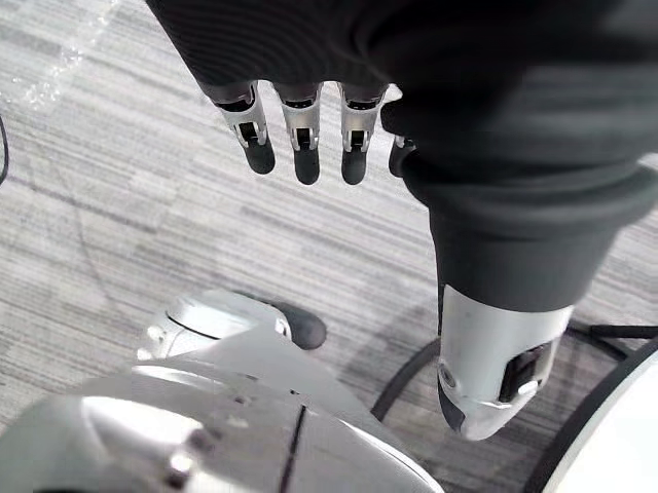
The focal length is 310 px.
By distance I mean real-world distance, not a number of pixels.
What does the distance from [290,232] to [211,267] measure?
15.2 centimetres

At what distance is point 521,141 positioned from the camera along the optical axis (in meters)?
0.049

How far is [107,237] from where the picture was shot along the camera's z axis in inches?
20.94

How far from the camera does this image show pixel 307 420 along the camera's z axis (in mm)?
144

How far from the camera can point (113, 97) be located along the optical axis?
581 millimetres

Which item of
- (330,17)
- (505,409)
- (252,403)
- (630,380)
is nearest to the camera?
(330,17)

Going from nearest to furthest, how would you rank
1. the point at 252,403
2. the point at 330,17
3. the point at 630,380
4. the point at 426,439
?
the point at 330,17 → the point at 252,403 → the point at 630,380 → the point at 426,439

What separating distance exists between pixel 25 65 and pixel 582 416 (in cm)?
97.5

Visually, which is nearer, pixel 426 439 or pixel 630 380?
pixel 630 380

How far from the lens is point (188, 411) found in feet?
0.407

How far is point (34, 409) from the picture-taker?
12.9 centimetres

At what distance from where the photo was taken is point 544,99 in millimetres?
45

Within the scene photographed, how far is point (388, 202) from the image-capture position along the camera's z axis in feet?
2.026

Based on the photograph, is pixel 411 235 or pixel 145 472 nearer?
pixel 145 472

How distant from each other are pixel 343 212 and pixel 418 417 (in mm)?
394

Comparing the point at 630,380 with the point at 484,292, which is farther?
the point at 630,380

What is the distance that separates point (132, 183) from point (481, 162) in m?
0.645

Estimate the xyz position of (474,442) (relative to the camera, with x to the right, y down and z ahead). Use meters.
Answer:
(0.242, 0.329, 0.553)

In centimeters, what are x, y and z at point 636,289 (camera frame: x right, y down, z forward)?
(63.4, 7.0, 65.9)

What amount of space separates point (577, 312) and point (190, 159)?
2.662 feet

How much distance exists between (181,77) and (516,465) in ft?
3.135

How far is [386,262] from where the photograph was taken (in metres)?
0.593

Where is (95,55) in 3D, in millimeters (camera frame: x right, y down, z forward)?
(-465, -384, 593)
